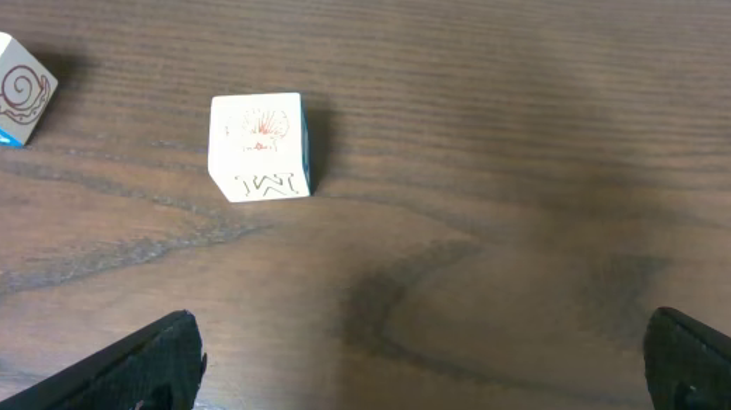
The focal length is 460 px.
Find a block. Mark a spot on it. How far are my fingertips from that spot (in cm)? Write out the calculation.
Where the fingertips would meet: pixel (415, 345), depth: about 9.5 cm
Block: pixel (13, 83), depth: about 16.0 cm
Ahead = object depth - fingertip depth = 16.0 - 9.5 = 6.5 cm
Right of the fingertips: about -14.2 cm
Down from the fingertips: about -6.8 cm
Straight-line distance = sqrt(ahead^2 + right^2 + down^2) = sqrt(6.5^2 + (-14.2)^2 + (-6.8)^2) = 17.0 cm
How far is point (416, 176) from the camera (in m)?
0.184
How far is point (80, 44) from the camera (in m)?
0.192
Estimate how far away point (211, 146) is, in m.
0.150
